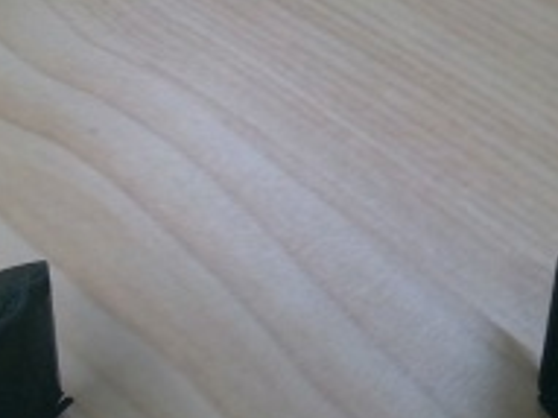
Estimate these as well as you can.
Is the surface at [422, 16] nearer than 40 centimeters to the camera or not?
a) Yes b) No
a)
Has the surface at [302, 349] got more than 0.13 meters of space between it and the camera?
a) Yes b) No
b)
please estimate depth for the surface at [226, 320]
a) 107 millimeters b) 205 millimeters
a)
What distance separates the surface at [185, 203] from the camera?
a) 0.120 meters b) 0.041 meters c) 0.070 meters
a)
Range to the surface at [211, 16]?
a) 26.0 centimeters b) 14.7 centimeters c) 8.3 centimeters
b)
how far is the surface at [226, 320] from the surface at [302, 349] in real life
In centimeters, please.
1.4 centimeters
